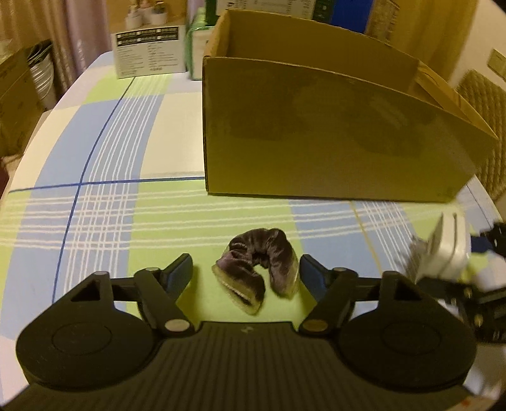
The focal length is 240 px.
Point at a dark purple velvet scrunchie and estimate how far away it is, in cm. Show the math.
Pixel: (272, 248)
Opposite edges: (222, 285), (295, 252)
Apparent span = √((295 − 222)² + (285 − 252)²) = 80 px
True span ≈ 5.3 cm
Distance = focal length × true span ÷ apparent span = 240 × 5.3 ÷ 80 = 15.9 cm
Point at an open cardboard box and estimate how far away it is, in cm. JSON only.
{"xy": [315, 136], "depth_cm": 16.3}
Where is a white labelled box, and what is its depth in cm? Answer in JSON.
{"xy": [148, 51], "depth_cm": 31.9}
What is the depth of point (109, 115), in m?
0.281
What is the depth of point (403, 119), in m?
0.144
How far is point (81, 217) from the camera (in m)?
0.187
